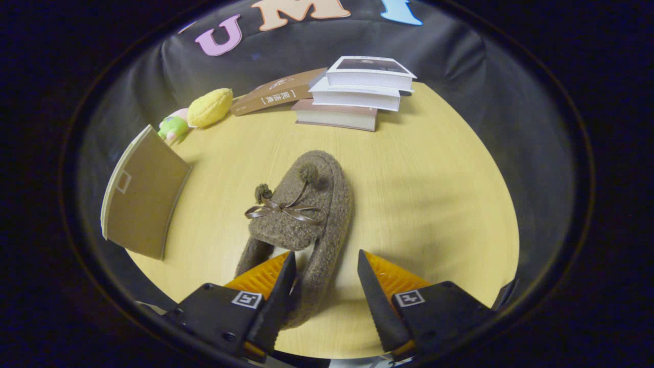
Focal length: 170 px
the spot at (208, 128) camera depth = 400 millimeters
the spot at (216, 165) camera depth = 307 millimeters
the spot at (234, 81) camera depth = 552 millimeters
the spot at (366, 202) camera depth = 225 millimeters
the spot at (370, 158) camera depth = 263 millimeters
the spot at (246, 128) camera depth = 353 millimeters
